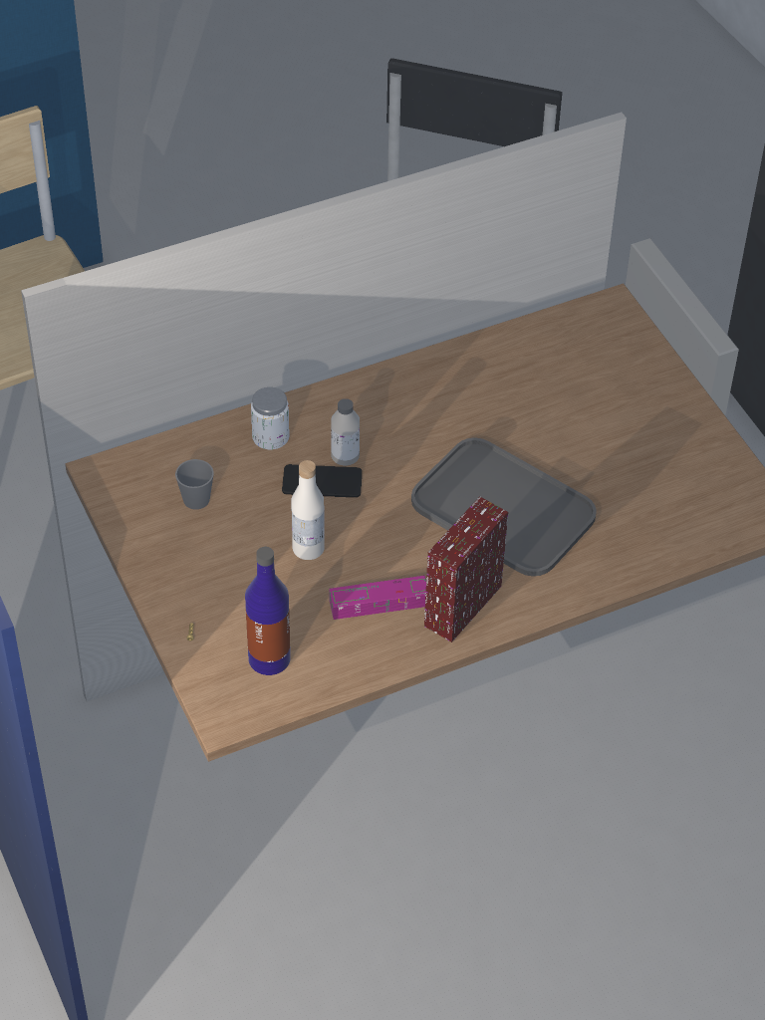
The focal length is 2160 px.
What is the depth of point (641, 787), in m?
4.812
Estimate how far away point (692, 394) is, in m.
4.345
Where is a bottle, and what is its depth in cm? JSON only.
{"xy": [345, 433], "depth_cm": 413.7}
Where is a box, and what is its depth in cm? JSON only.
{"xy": [378, 597], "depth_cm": 395.0}
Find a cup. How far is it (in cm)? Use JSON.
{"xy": [195, 482], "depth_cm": 414.5}
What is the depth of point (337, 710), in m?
3.853
